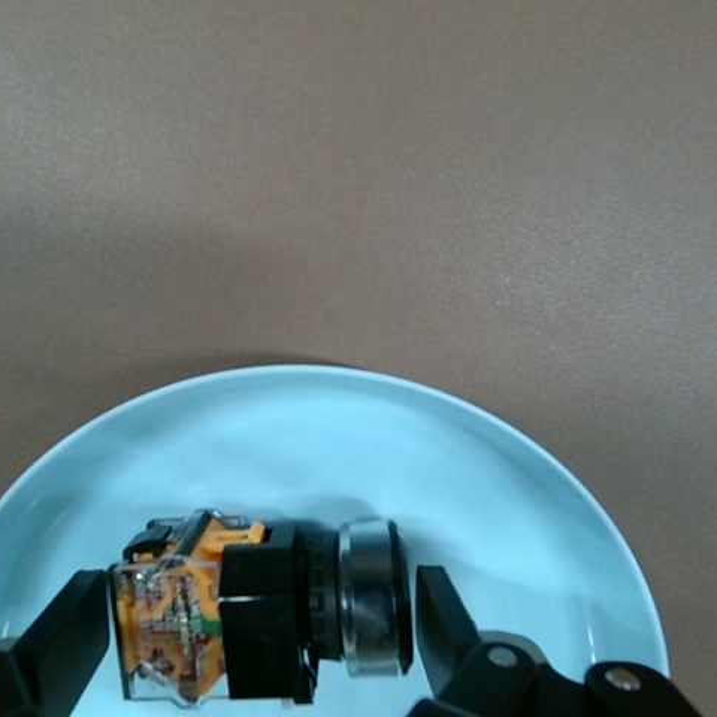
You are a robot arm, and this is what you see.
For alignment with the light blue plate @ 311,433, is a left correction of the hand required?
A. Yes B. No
B.

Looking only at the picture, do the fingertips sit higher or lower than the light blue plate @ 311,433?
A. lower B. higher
A.

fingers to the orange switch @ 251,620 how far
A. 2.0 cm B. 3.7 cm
B.

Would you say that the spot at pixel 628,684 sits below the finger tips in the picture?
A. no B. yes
B.

